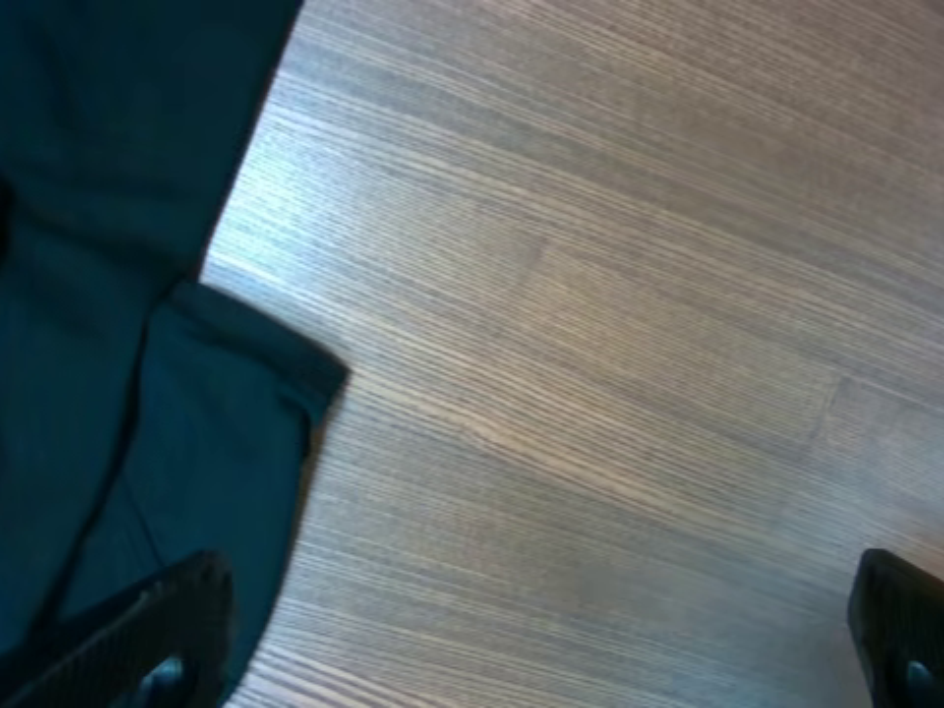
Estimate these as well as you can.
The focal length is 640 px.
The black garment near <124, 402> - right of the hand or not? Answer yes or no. no
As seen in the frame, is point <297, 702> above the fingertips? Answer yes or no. no
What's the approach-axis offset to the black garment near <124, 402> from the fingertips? approx. 0.155 m
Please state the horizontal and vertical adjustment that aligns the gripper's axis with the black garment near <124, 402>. left: 0.174 m; down: 0.060 m
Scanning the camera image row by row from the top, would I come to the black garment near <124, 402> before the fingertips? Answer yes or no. yes
